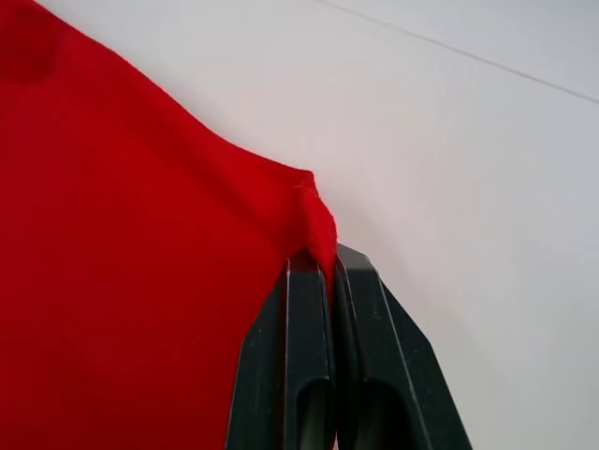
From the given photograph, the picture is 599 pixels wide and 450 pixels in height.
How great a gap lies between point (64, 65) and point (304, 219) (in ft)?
0.462

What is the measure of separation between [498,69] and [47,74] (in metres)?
0.209

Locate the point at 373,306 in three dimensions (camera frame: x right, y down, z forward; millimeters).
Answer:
(13, 15, 64)

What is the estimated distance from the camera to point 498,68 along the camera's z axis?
0.176 metres

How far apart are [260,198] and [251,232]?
12mm

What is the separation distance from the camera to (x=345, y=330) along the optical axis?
62 mm

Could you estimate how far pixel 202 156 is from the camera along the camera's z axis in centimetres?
12.3

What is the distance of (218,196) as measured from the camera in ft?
0.379

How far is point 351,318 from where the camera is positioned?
6.2cm

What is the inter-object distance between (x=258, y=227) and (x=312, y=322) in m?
0.052

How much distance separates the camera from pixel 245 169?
4.76 inches

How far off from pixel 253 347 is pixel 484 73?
0.575ft

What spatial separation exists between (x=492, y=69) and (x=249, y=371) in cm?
18.4

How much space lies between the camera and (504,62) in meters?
0.178

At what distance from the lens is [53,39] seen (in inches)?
6.46

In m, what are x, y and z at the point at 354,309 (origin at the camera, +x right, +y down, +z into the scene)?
(0.009, 0.015, 0.063)

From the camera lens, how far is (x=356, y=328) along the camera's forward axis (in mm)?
60

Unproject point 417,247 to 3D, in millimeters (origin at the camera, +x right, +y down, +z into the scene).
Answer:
(40, 8, 123)
